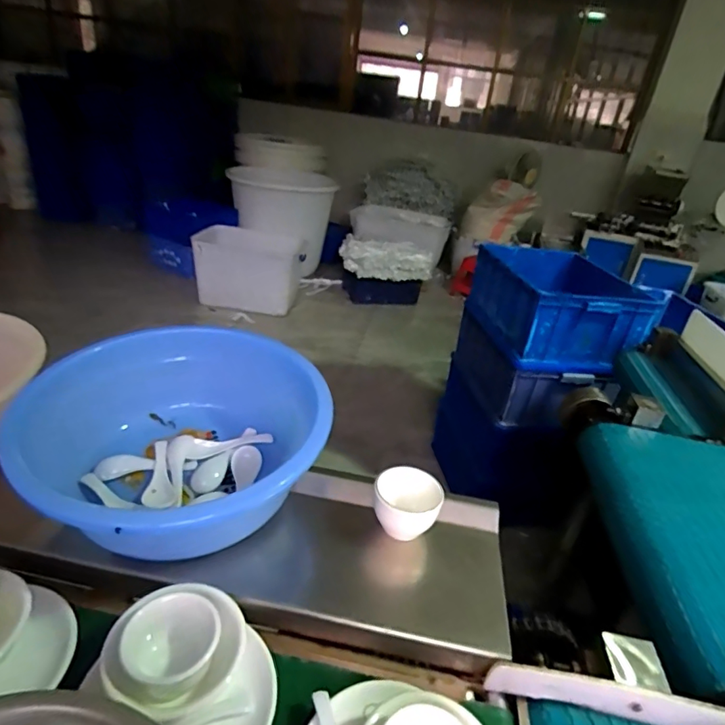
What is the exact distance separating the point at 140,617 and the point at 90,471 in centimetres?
23.5

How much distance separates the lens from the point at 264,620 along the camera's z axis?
0.49m

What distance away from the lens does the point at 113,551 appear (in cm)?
50.2

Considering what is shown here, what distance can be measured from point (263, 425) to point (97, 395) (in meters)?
0.21

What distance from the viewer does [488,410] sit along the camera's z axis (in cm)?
179.9

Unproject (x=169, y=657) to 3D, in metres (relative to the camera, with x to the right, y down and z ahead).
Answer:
(-0.174, 0.265, 0.447)

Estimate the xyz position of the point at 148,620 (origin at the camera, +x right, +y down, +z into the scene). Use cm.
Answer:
(-18.5, 22.2, 42.8)

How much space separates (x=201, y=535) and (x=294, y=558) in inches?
4.00

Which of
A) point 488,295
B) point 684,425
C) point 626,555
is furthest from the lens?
point 488,295

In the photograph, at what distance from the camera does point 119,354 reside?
2.075ft

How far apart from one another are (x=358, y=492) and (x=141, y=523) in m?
0.28

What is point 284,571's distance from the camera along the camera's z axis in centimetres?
52.7

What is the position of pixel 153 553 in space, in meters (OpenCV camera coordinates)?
(-0.212, 0.194, 0.503)

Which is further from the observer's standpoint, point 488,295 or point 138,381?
point 488,295

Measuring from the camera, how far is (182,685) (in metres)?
0.41

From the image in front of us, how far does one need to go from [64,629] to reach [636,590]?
67.9 cm

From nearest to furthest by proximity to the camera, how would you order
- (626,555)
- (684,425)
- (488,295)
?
(626,555) < (684,425) < (488,295)

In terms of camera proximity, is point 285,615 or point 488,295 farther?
point 488,295

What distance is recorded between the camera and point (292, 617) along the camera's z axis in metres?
0.49

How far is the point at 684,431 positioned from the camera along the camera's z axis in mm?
1017

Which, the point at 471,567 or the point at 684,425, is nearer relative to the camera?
the point at 471,567

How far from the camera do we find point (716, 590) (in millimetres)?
622

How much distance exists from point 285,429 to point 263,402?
0.05m
